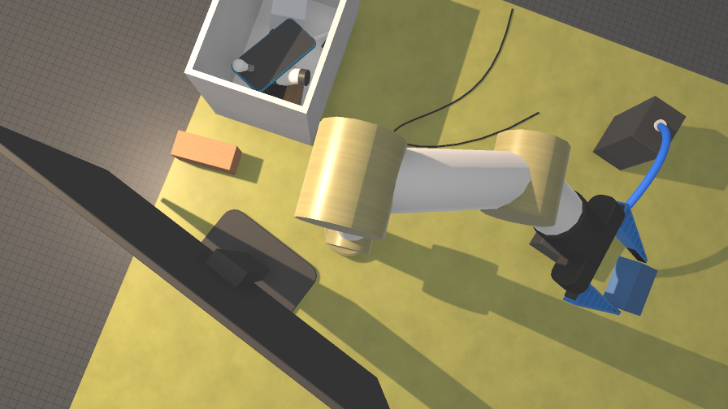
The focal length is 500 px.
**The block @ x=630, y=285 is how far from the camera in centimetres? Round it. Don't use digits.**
sixty-four centimetres

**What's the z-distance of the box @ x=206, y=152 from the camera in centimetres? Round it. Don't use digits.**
ninety-four centimetres

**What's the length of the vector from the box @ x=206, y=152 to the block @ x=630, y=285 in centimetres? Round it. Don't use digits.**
seventy-two centimetres

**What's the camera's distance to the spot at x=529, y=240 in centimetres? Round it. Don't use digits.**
one hundred two centimetres

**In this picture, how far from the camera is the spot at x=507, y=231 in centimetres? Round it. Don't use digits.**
one hundred two centimetres

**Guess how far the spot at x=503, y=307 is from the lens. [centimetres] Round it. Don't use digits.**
one hundred centimetres

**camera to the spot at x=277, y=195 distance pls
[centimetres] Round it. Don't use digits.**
ninety-nine centimetres

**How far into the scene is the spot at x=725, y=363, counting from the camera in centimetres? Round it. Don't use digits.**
one hundred one centimetres

